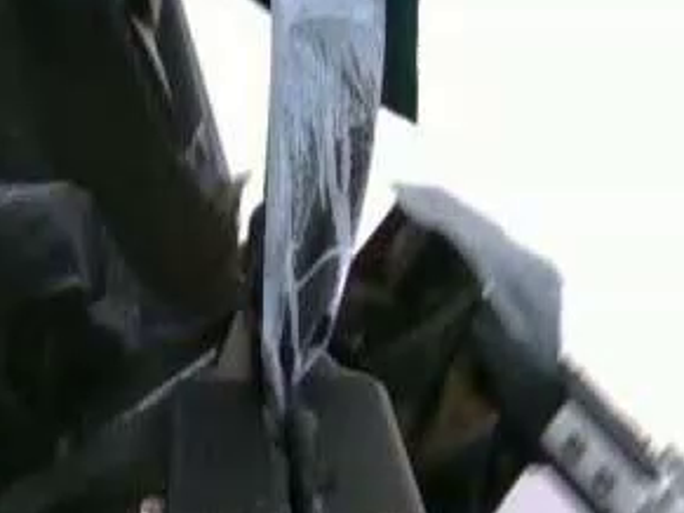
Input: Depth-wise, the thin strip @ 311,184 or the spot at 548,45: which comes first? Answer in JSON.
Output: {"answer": "thin strip @ 311,184"}
